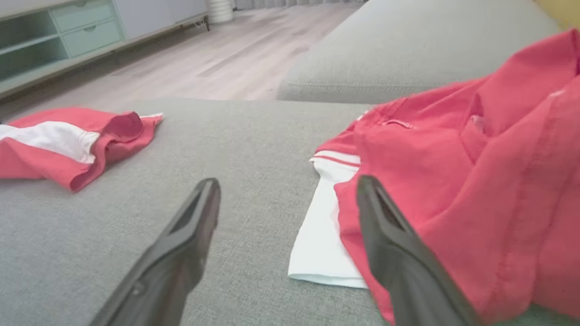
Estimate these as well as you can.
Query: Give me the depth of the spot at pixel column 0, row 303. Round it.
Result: 0.2 m
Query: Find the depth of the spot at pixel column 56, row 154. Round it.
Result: 0.4 m
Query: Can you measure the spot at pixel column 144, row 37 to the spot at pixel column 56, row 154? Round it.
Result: 2.5 m
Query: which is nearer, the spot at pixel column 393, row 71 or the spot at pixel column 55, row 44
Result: the spot at pixel column 393, row 71
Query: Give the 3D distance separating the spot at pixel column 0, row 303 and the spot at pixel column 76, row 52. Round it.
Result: 2.3 m
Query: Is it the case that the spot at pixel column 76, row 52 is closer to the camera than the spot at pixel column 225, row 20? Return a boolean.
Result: true
